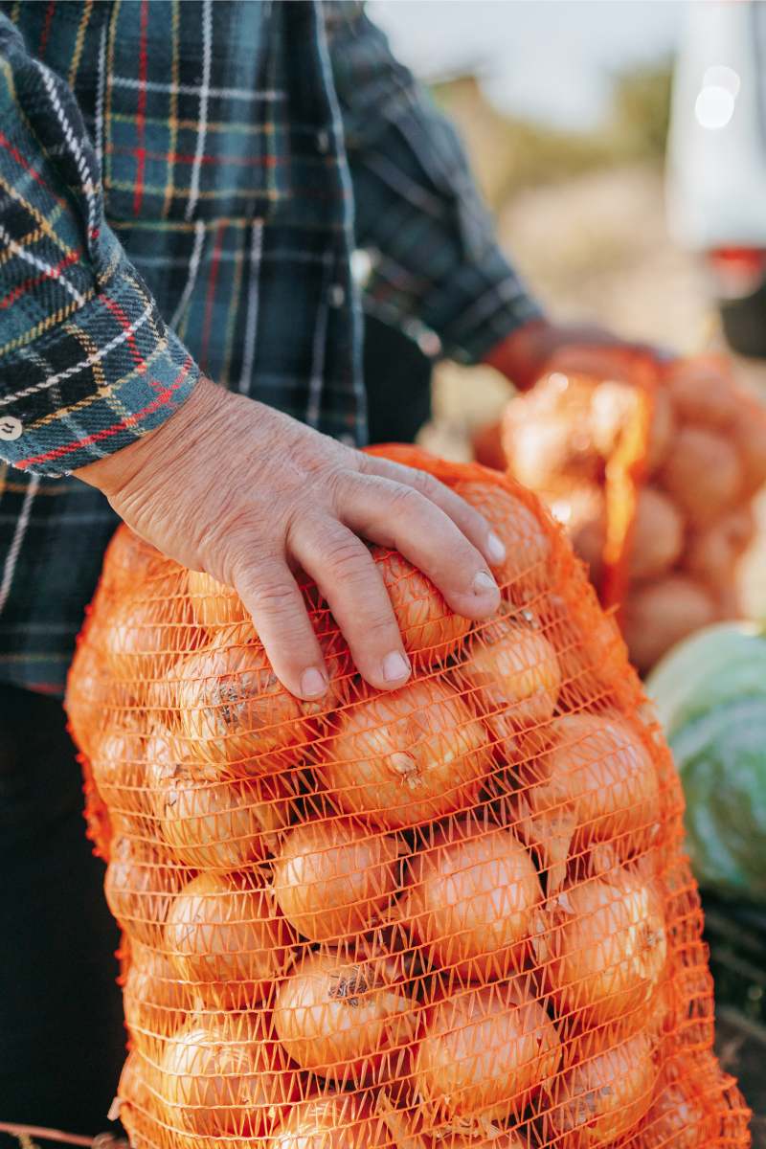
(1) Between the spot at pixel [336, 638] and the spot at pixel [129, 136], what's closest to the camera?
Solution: the spot at pixel [336, 638]
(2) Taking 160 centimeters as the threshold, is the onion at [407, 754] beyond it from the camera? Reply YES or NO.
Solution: NO
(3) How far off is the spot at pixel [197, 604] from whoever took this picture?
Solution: 76.1 centimeters
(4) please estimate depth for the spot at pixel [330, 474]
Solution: 73.6 centimeters
